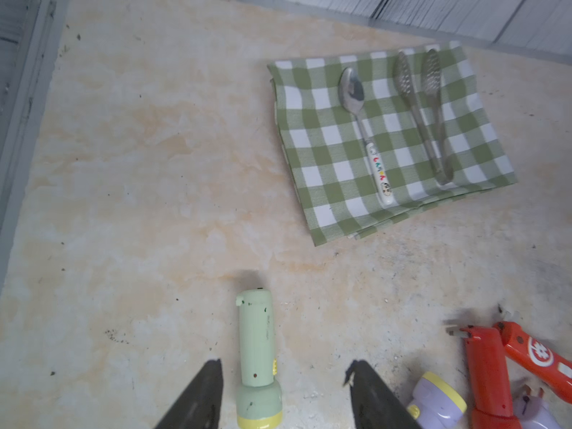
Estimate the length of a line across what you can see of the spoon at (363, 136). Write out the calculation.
True size ≈ 17.8 cm
Edge pixels: (344, 69), (383, 206)
Size in pixels = √((383 − 344)² + (206 − 69)²) = 142 px
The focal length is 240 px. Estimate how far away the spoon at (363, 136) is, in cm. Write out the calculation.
Depth = focal length × true size ÷ size in pixels = 240 × 17.8 ÷ 142 = 30.1 cm
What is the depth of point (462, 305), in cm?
31.7
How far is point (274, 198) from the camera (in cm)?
30.0
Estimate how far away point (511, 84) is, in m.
0.404
